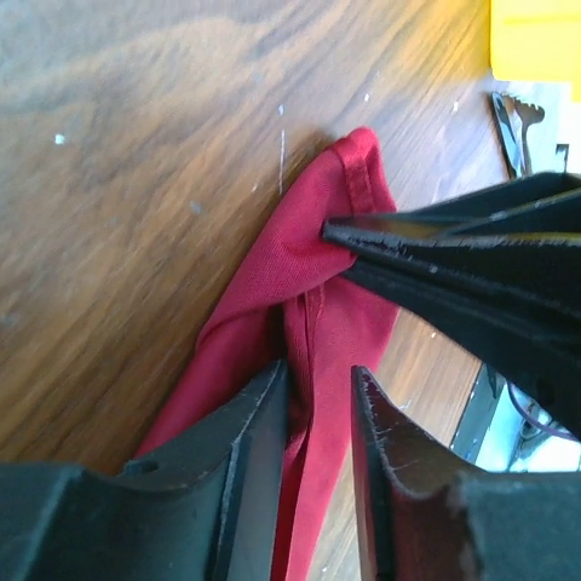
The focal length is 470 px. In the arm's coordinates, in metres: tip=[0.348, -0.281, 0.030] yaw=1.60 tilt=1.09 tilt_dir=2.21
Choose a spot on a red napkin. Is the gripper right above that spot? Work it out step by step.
Red napkin: pixel (286, 305)
Spot straight below the gripper: (307, 368)
Error right in the image ≈ -0.003 m
Error up in the image ≈ 0.021 m
Image right, in the arm's axes = (cos(yaw), sin(yaw)) = (cos(1.60), sin(1.60)) = (-0.029, 1.000)
Image up, in the arm's axes = (-sin(yaw), cos(yaw)) = (-1.000, -0.029)
Move = error right × image right + error up × image up = -0.003 × (-0.029, 1.000) + 0.021 × (-1.000, -0.029) = (-0.021, -0.004) m
New position = tip + move = (0.348, -0.281) + (-0.021, -0.004) = (0.327, -0.285) m
Distance to move = √((-0.021)² + (-0.004)²) = 0.021 m
Lined up (within 0.02 m)? 0.021 ≥ 0.02, so no
